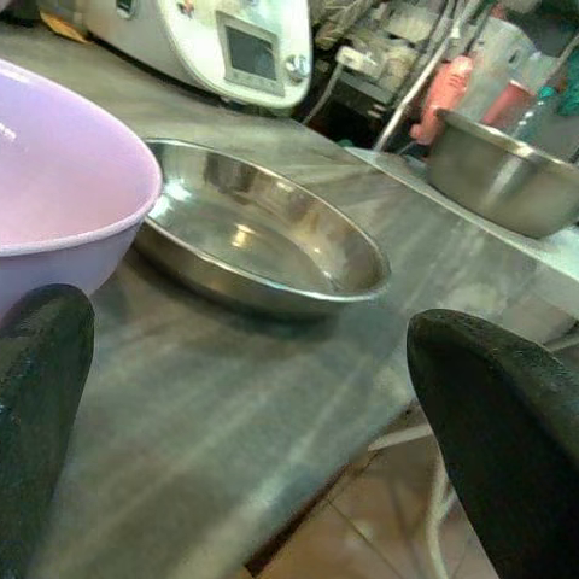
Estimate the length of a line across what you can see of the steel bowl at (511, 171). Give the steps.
Real size: about 11.0 cm
Endpoints: (489, 218), (524, 144)
Size in the image = sqrt((524 - 489)^2 + (218 - 144)^2) = 82 px
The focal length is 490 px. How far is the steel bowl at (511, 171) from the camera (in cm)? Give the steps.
Depth = focal length * real size / size in the image = 490 * 11.0 / 82 = 65.7 cm
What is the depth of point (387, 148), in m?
0.92
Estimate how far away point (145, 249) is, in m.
0.21
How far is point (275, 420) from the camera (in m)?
0.18
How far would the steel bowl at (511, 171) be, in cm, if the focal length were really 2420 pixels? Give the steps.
Depth = focal length * real size / size in the image = 2420 * 11.0 / 82 = 324.6 cm
